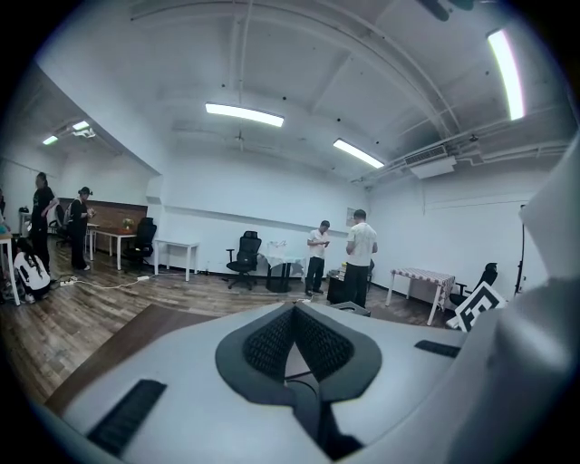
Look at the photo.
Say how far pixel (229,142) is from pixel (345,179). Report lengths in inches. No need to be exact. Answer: about 146 inches
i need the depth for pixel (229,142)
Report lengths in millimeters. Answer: about 3077 millimeters
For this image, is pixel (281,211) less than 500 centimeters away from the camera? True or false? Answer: true
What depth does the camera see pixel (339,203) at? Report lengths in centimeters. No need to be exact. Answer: about 427 centimeters
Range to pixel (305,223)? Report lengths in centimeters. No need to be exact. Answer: about 393 centimeters
